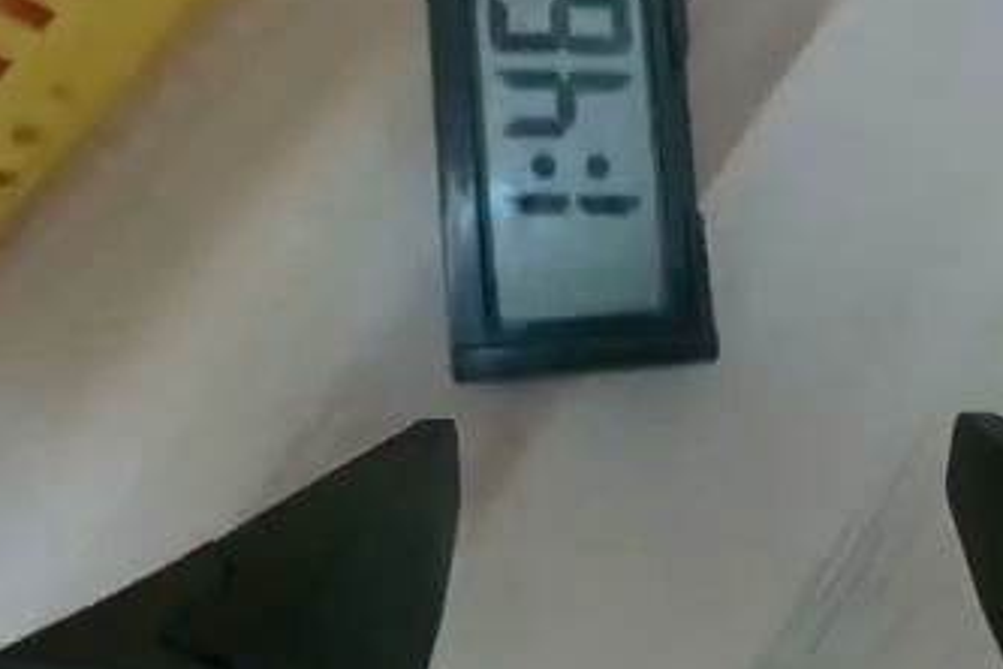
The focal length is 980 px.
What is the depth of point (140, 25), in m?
0.129
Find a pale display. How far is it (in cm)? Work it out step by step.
Pixel: (567, 143)
Edges: (483, 152), (652, 138)
Apparent span = √((652 − 483)² + (152 − 138)²) = 170 px
Actual span ≈ 2.3 cm
Depth = focal length × actual span / apparent span = 980 × 2.3 / 170 = 13.3 cm
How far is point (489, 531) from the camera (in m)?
0.138
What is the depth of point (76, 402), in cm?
13.7
